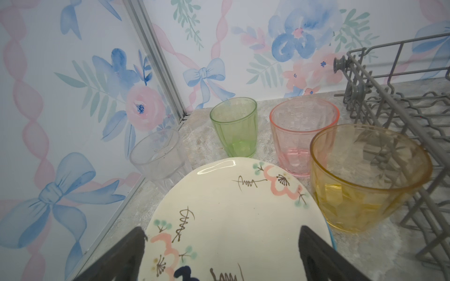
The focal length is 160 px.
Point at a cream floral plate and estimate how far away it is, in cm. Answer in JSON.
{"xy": [231, 206], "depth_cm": 20.7}
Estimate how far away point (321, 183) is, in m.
0.152
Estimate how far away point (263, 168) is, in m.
0.229
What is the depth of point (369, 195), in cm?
12.3
